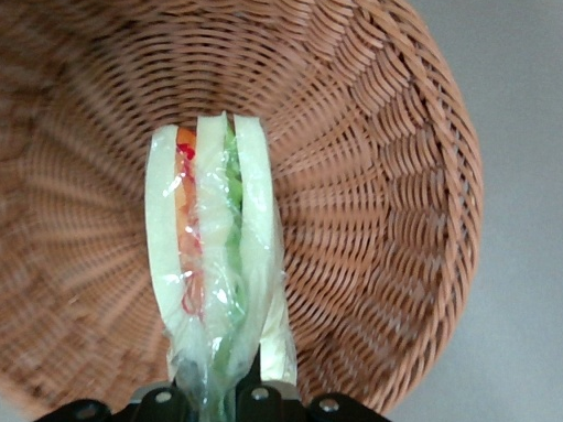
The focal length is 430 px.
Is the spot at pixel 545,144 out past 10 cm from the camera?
Yep
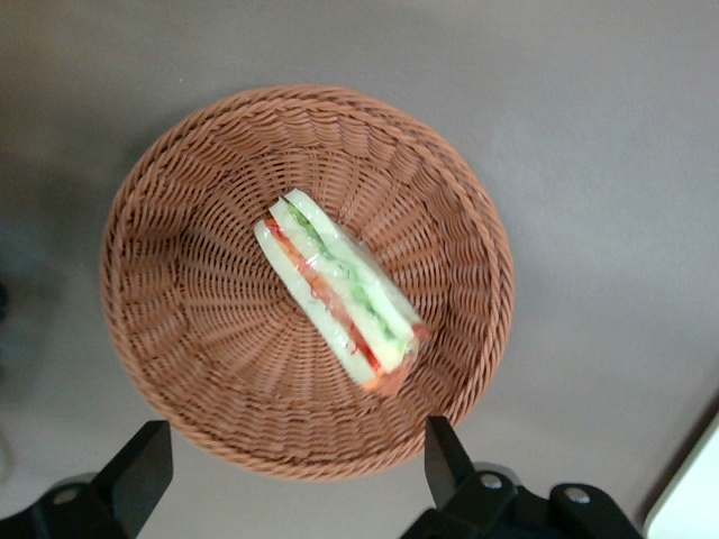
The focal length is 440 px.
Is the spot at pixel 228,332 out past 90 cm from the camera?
Nope
